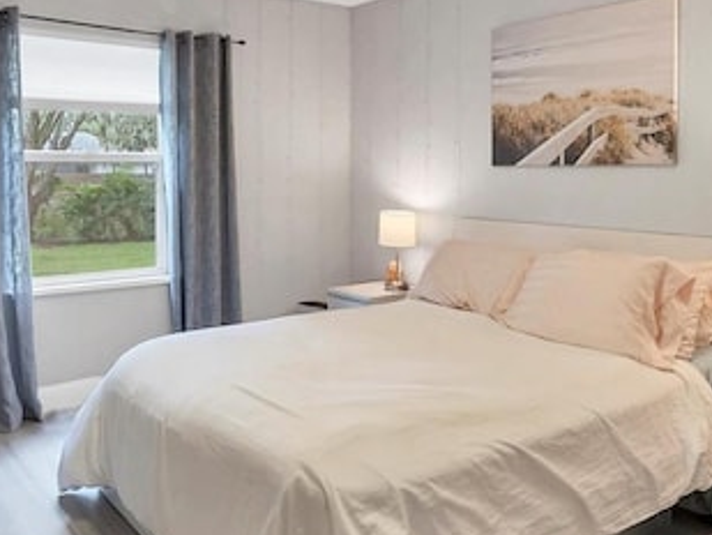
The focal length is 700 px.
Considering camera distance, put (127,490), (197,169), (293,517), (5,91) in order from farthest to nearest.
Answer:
(197,169) → (5,91) → (127,490) → (293,517)

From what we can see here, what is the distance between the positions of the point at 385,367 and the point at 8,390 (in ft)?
6.83

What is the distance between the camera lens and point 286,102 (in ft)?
14.9

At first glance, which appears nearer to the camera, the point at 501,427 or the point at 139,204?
the point at 501,427

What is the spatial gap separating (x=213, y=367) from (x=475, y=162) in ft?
7.23

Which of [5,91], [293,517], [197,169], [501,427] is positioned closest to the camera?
[293,517]

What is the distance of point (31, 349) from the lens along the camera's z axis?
3.57 metres

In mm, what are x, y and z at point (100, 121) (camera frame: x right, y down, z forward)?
(-1478, -848, 3936)

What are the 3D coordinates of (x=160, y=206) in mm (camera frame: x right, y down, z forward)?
(-1195, -378, 4211)

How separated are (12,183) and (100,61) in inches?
35.0

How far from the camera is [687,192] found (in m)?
3.19

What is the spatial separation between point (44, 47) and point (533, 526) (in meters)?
3.33

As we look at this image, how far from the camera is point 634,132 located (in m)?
3.31

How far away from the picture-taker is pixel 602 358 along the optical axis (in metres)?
2.68

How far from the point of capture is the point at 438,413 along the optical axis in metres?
2.05

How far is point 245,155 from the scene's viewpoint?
439cm

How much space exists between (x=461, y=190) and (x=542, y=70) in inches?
33.4

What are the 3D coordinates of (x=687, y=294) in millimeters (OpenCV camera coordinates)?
(1291, 93, 2844)

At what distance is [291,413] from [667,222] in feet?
6.90

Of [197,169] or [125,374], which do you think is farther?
[197,169]

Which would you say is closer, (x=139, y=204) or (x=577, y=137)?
(x=577, y=137)

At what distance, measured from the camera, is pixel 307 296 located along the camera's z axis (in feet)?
15.8

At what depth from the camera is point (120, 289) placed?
4.03m
